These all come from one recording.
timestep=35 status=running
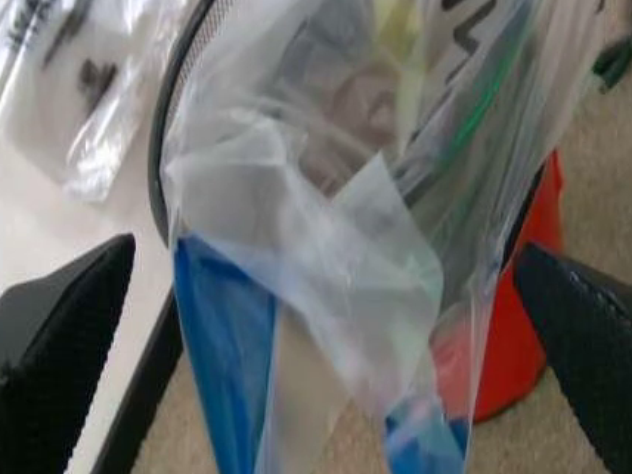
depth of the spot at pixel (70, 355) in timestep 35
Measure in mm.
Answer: Depth: 86 mm.
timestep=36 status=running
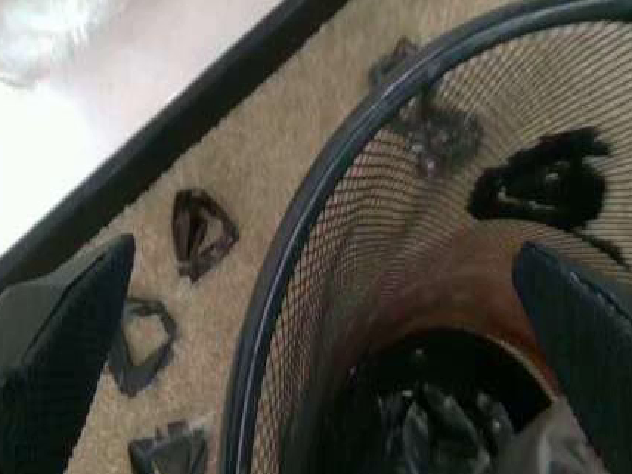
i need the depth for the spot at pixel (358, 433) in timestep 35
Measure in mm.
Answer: 456 mm from the camera.
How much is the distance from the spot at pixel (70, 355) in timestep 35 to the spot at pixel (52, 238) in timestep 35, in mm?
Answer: I'd say 446 mm.
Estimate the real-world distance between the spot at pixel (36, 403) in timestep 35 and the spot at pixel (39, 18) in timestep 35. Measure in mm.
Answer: About 390 mm apart.
